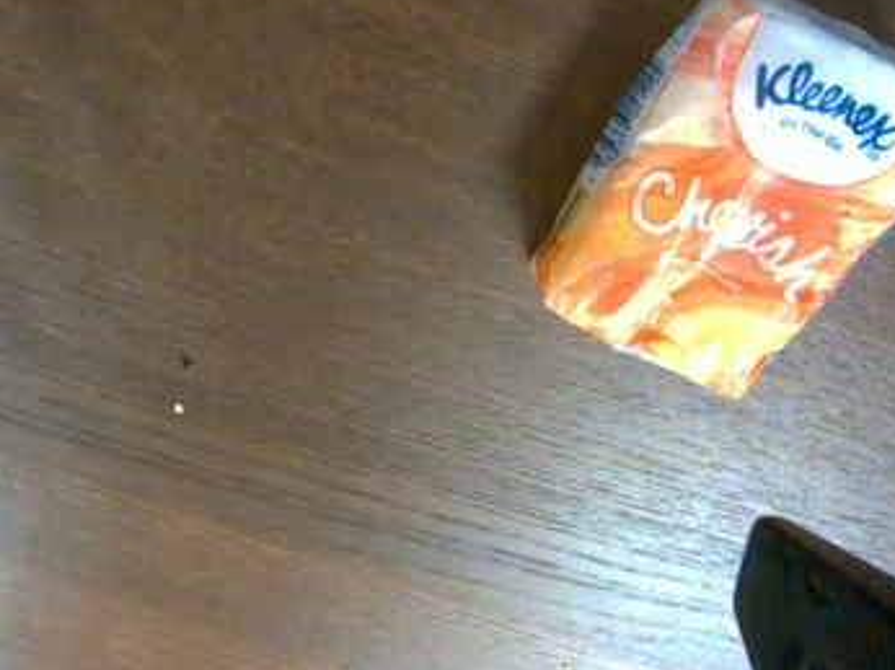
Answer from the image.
- Operator here: in the gripper camera, should I jog up or down to aim at the packet at x=785, y=130?
= up
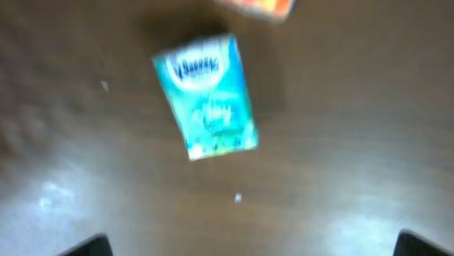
- Operator here: in the gripper camera, should I jog up or down to aim at the green packet at x=198, y=69?
= up
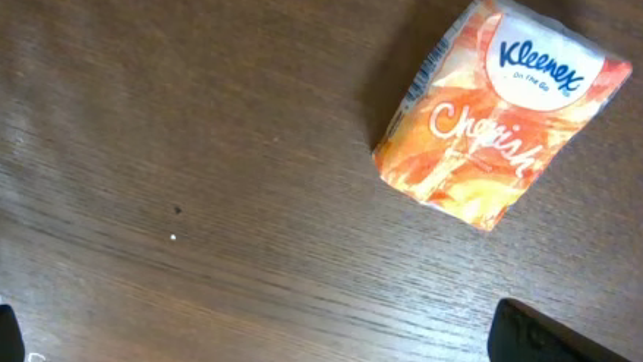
- Operator here: in the gripper camera, should I jog up or down to aim at the packet at x=516, y=79?
= up
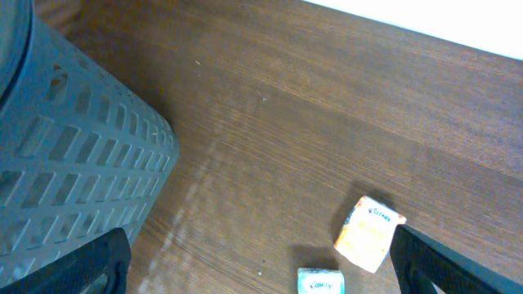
- Operator here: in the gripper camera, should I jog up or down to aim at the green packet at x=322, y=281?
= down
